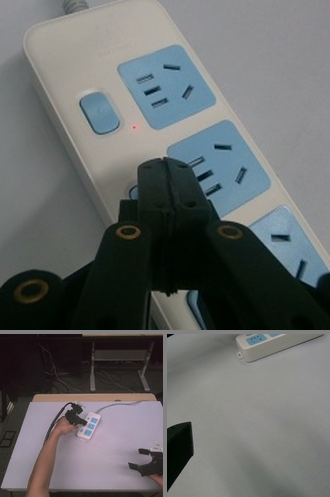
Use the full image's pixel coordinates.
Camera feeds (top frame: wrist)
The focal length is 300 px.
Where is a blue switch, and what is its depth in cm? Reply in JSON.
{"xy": [98, 112], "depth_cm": 12.0}
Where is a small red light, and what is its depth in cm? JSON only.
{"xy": [135, 127], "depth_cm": 12.0}
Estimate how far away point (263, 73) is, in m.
0.179
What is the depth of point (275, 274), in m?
0.058
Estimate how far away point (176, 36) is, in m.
0.138
